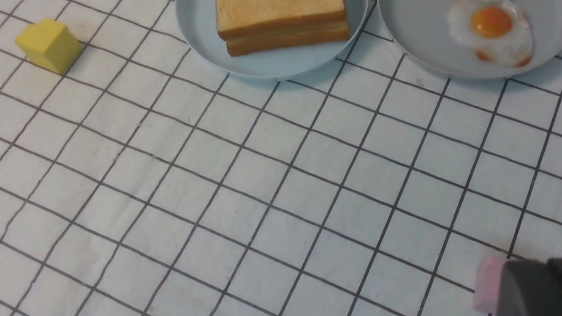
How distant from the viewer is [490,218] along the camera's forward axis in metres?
0.439

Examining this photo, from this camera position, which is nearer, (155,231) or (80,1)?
(155,231)

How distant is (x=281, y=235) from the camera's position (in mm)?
455

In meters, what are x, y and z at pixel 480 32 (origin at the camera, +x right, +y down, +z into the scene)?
(0.186, -0.117, 0.509)

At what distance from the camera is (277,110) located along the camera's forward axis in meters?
0.509

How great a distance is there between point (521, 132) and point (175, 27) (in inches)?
13.56

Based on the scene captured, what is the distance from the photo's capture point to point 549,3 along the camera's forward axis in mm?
523

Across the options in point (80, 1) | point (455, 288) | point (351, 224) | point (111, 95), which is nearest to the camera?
point (455, 288)

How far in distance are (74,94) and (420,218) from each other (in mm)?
340

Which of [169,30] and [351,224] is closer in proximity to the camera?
[351,224]

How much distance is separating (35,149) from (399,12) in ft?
1.189

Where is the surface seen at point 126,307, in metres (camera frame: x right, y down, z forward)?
(-0.121, 0.118, 0.445)

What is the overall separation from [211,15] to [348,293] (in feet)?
1.009

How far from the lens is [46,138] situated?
52.4 centimetres

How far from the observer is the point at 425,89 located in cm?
50.1

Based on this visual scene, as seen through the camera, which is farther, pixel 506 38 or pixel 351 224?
pixel 506 38

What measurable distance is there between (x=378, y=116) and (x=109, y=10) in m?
0.299

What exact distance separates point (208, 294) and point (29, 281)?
14.7 centimetres

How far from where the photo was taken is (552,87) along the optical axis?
0.487m

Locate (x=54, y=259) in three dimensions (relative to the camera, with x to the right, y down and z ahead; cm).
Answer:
(-18.4, 8.4, 46.9)

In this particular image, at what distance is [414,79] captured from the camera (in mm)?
507

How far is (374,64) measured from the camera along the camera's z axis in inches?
20.46

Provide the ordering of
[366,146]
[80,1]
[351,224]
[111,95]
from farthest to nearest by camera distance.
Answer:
[80,1], [111,95], [366,146], [351,224]
